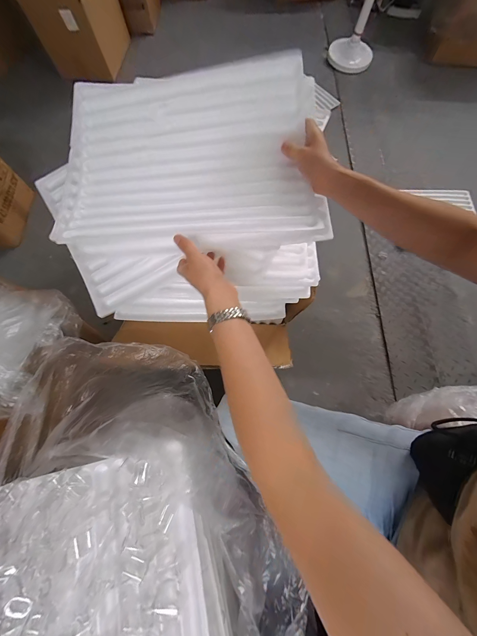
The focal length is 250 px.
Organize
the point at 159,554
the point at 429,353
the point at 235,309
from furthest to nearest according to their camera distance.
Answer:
the point at 429,353 > the point at 159,554 > the point at 235,309

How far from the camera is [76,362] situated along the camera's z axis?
1.776 feet

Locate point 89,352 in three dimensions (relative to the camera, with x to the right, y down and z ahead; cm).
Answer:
(-31.4, 7.3, 53.4)

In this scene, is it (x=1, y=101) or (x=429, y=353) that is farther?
(x=1, y=101)

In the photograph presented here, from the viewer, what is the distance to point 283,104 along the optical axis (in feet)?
1.416

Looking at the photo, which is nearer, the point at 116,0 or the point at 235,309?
the point at 235,309

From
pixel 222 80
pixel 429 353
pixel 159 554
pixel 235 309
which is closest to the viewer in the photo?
pixel 235 309

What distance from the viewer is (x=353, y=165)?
1.375 meters

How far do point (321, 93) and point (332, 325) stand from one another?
4.604 feet

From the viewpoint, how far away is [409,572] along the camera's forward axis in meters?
0.152

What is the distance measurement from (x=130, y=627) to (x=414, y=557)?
14.08 inches

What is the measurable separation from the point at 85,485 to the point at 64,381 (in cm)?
24.9

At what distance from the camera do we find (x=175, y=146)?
442mm

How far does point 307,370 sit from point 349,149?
4.040ft

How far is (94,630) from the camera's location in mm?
322

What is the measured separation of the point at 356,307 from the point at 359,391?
340 millimetres

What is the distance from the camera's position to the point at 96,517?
369 mm

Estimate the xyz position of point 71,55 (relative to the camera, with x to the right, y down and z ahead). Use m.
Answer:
(-0.979, -1.542, 1.494)

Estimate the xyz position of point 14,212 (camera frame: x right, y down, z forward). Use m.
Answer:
(-1.013, -0.474, 1.147)

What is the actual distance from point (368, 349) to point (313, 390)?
28.2 centimetres

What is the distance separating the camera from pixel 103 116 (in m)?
0.456

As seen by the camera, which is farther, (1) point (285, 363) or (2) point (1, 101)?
(2) point (1, 101)

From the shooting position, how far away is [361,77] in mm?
1623
